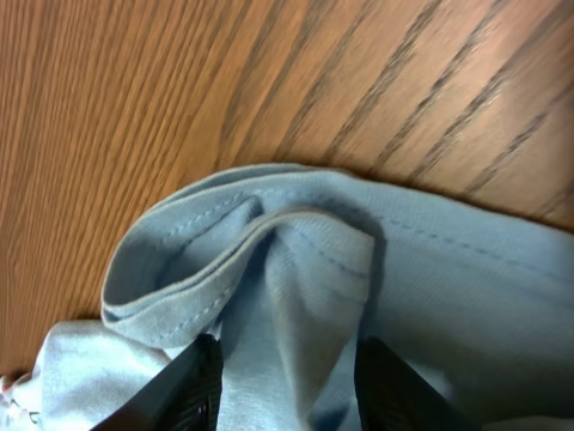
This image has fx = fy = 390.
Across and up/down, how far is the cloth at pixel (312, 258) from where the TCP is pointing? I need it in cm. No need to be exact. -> right by 1, up by 2
